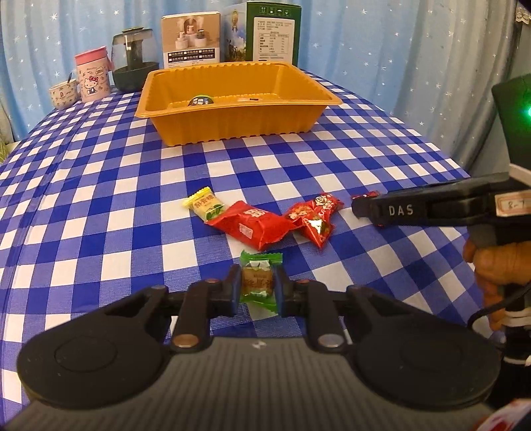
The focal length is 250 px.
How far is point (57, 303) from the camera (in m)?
0.142
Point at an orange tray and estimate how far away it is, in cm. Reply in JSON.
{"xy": [290, 102], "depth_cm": 28.6}
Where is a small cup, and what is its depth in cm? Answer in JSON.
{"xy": [65, 94], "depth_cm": 45.2}
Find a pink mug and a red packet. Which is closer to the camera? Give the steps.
Pink mug: pixel (93, 63), depth ≈ 43.4 cm
Red packet: pixel (259, 228), depth ≈ 18.2 cm
Comparison: 18.2 < 43.4
Closer to the camera: red packet
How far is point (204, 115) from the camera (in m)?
0.281
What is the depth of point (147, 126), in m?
0.356
